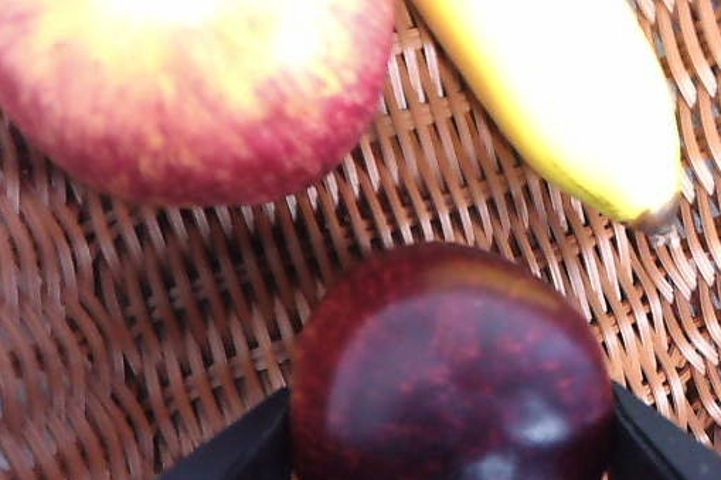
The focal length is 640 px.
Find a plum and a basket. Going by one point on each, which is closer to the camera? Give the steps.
Plum: pixel (451, 404), depth: about 10.4 cm
Basket: pixel (146, 324), depth: about 14.9 cm
Compare the depths: 10.4 < 14.9
Closer: plum
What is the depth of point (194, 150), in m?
0.100
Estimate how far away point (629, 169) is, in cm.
13.5
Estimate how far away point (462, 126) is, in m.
0.161
